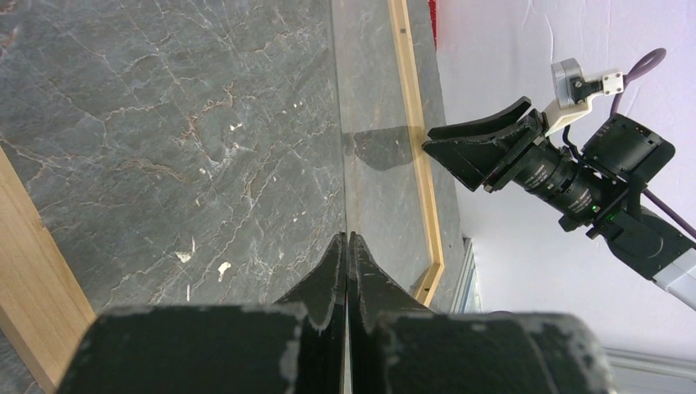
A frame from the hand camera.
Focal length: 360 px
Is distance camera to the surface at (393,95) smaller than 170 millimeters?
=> No
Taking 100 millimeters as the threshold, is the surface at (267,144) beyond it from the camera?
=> Yes
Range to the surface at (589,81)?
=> Approx. 337 millimeters
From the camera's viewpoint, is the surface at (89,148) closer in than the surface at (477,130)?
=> Yes
